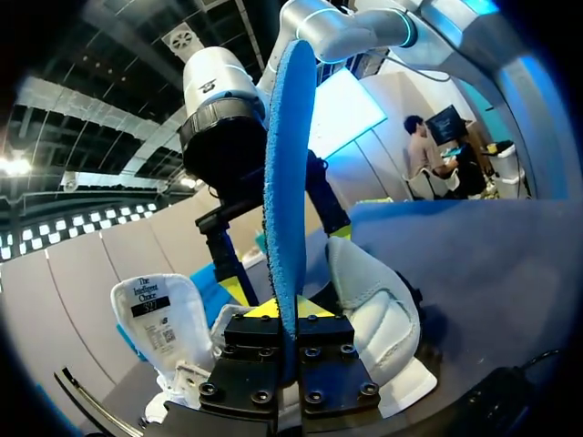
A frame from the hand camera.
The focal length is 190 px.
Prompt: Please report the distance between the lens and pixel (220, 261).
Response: 16.6 cm

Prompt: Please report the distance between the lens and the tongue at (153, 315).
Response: 10.8 cm

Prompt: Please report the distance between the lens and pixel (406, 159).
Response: 171.0 cm

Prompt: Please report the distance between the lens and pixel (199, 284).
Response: 49.8 cm

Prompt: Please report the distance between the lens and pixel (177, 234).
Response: 231.6 cm

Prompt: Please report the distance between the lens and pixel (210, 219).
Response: 17.4 cm

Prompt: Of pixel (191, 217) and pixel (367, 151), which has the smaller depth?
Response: Pixel (367, 151)

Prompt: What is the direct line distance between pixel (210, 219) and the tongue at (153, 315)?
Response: 10.4 cm

